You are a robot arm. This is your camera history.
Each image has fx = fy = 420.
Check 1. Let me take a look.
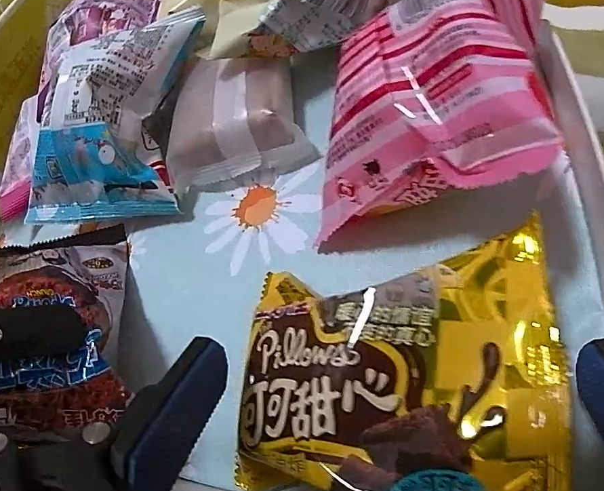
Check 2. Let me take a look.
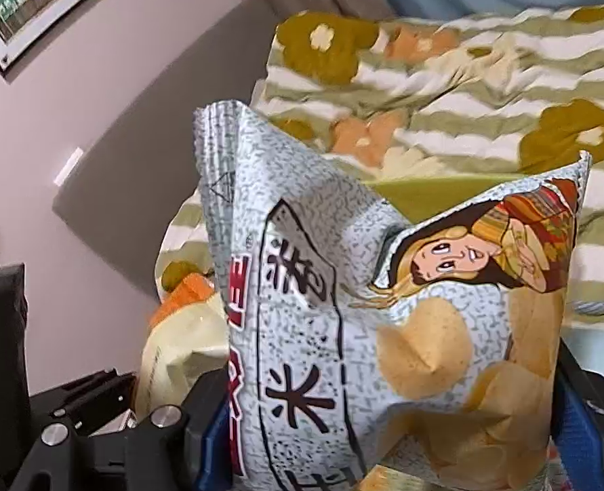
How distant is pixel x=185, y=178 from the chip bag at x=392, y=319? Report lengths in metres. approximately 1.254 m
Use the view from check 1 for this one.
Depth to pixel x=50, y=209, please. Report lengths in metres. approximately 0.209 m
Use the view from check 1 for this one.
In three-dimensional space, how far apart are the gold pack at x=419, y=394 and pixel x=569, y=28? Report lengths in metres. approximately 0.516 m
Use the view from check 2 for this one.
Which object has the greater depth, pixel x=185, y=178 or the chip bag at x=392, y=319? pixel x=185, y=178
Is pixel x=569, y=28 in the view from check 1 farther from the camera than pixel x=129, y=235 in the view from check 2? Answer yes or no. no
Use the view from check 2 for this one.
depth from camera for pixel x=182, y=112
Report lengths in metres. approximately 1.240 m
